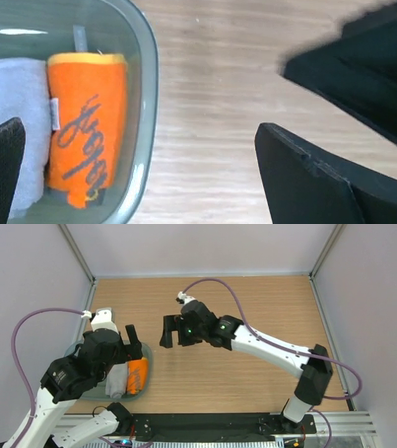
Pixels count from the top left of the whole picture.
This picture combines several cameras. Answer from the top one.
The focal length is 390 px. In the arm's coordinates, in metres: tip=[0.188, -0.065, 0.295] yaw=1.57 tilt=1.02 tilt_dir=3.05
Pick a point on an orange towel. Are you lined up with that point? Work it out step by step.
Orange towel: pixel (87, 126)
Where the gripper would land if lowered straight down: (112, 136)
Offset right in the image ≈ -0.025 m
Offset up in the image ≈ 0.008 m
Image right, in the arm's axes = (cos(yaw), sin(yaw)) = (cos(1.57), sin(1.57)) = (0.001, 1.000)
Image up, in the arm's axes = (-sin(yaw), cos(yaw)) = (-1.000, 0.001)
Move = offset right × image right + offset up × image up = -0.025 × (0.001, 1.000) + 0.008 × (-1.000, 0.001) = (-0.008, -0.025) m
New position = tip + move = (0.188, -0.065) + (-0.008, -0.025) = (0.180, -0.090) m
Distance to move = √((-0.008)² + (-0.025)²) = 0.026 m
Lined up (within 0.02 m)? 0.026 ≥ 0.02, so no
